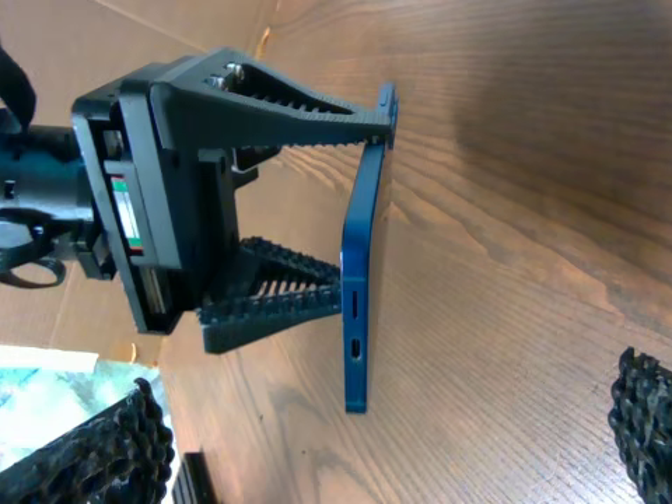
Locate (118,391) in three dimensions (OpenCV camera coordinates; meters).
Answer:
(-0.424, 0.273, 0.925)

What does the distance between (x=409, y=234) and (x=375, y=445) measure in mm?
156

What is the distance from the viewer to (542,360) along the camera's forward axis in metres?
0.228

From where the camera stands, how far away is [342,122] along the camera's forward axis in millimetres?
159

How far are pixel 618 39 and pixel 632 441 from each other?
23.5 cm

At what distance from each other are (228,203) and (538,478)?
0.203 meters

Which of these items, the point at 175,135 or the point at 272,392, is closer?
the point at 175,135

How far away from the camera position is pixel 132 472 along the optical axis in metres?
0.090

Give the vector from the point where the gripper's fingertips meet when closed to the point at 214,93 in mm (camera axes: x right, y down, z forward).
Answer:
(-46, -84, 51)

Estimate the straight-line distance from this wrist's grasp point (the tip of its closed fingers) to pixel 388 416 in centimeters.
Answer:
24.0

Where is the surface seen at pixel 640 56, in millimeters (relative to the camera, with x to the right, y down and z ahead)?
(157, -101, 219)

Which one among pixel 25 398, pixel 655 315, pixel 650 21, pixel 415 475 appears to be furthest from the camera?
pixel 25 398

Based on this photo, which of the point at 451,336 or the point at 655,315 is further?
the point at 451,336

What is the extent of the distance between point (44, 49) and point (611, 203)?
2.573ft

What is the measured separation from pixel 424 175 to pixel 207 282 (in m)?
0.194

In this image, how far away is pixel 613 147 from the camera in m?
0.220

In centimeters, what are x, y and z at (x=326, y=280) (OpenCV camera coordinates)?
(-0.4, 1.4, 22.1)

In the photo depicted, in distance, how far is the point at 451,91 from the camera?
1.122ft

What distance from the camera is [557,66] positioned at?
26.2cm

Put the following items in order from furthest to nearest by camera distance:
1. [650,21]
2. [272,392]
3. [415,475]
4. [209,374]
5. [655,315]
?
[209,374] → [272,392] → [415,475] → [650,21] → [655,315]

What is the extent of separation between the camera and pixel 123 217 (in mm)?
165

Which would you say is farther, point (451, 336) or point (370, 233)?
point (451, 336)

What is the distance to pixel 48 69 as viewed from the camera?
70.1 centimetres

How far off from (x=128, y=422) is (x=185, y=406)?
2.209ft

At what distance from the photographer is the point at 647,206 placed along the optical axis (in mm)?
200

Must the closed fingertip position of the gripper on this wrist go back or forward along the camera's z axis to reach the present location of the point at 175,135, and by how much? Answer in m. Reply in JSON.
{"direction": "forward", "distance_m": 0.052}

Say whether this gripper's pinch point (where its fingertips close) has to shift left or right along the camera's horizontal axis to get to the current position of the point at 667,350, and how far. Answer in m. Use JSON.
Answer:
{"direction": "right", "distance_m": 0.132}
